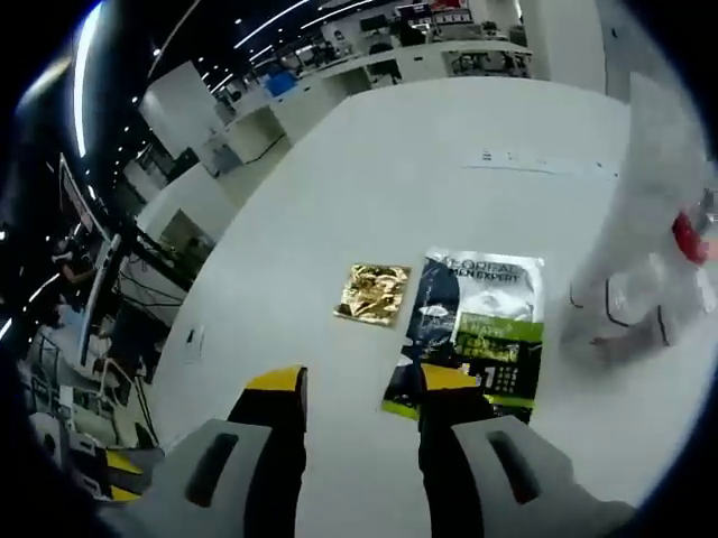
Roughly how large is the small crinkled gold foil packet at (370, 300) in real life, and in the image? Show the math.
True size ≈ 6.3 cm
Edge pixels: (364, 322), (380, 264)
Size in the image = √((380 - 364)² + (322 - 264)²) = 60 px
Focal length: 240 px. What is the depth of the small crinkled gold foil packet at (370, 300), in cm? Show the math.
Depth = focal length × true size / size in the image = 240 × 6.3 / 60 = 25.2 cm
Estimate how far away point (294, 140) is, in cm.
264.9
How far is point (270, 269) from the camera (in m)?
0.316
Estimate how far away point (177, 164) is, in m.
3.166
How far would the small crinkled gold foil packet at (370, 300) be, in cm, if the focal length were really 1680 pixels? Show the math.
Depth = focal length × true size / size in the image = 1680 × 6.3 / 60 = 176.4 cm
